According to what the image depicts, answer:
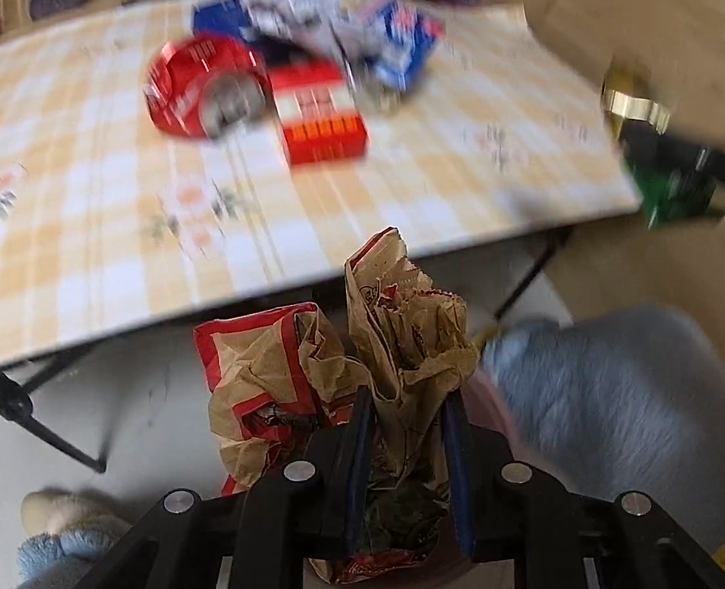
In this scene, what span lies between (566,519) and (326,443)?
0.06 metres

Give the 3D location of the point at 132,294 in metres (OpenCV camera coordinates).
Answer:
(-0.123, 0.000, 0.187)

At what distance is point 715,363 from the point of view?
240 millimetres

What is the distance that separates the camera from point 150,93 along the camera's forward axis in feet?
0.83

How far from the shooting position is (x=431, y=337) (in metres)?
0.13

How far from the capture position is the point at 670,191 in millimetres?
135

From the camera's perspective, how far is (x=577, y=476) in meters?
0.30

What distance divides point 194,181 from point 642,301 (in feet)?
2.89

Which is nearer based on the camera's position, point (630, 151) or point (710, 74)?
point (630, 151)

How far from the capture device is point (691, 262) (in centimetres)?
60.0

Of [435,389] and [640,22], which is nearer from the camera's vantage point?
[435,389]

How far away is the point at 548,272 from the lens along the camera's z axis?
3.193ft

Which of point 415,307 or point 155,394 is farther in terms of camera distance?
point 155,394

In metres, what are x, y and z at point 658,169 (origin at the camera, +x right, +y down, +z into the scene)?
(0.128, -0.056, 0.134)

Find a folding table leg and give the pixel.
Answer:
(13, 400)

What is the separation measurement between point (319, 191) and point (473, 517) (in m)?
0.23

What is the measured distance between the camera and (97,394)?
0.59m

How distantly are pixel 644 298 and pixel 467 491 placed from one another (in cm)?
87.9

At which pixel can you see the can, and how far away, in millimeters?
(201,86), 230 millimeters
